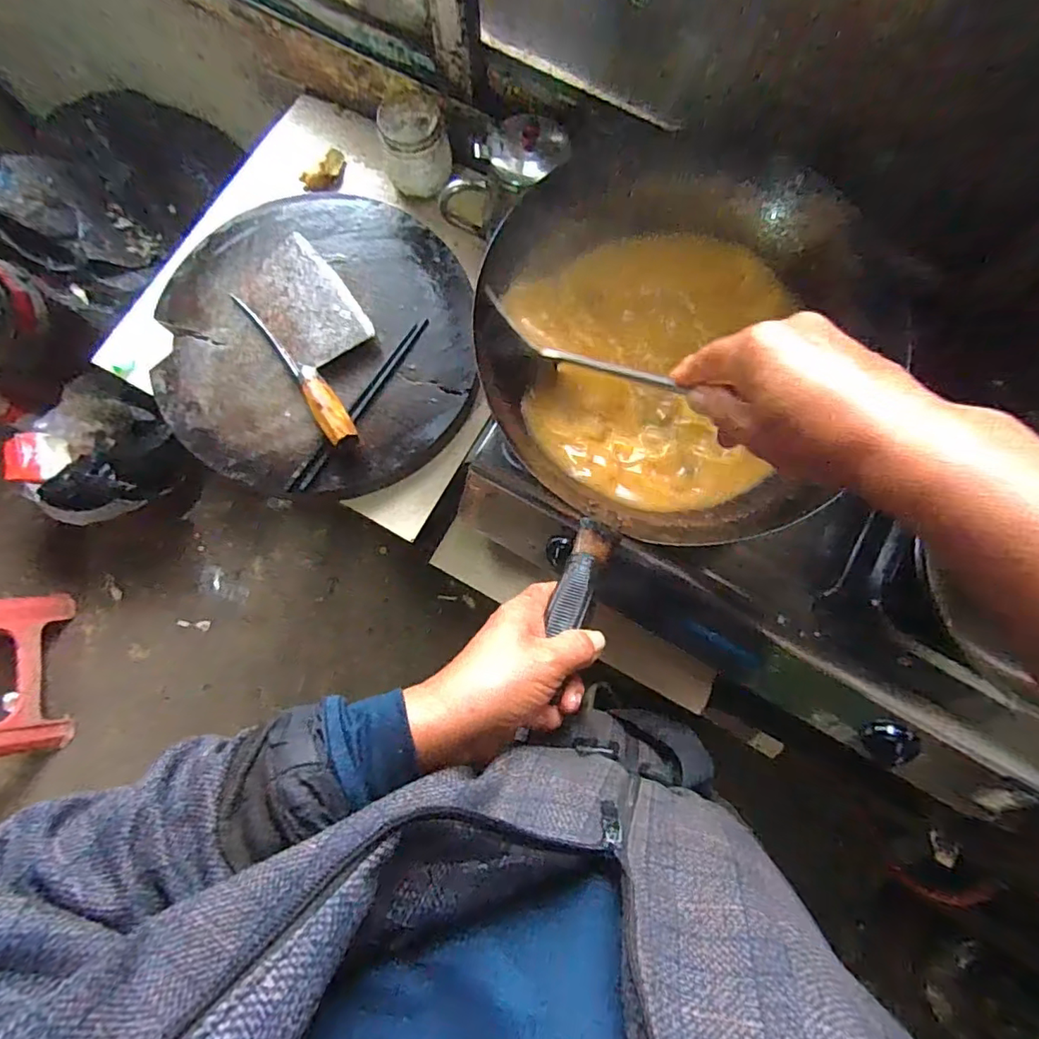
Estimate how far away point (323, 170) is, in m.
0.689
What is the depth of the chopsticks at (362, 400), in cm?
60.1
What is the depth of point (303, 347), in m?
0.582
